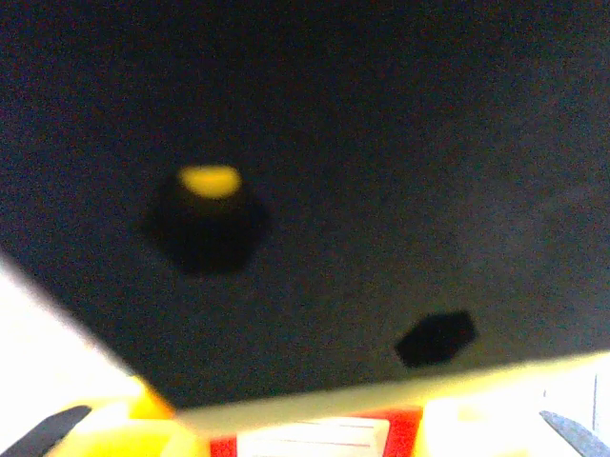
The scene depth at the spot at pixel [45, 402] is 9.2 inches.
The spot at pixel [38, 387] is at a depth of 9.3 inches.
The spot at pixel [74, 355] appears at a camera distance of 9.4 inches.
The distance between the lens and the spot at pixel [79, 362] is 9.4 inches.
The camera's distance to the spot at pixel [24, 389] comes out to 9.3 inches.
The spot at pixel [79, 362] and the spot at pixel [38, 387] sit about 1.2 inches from each other.
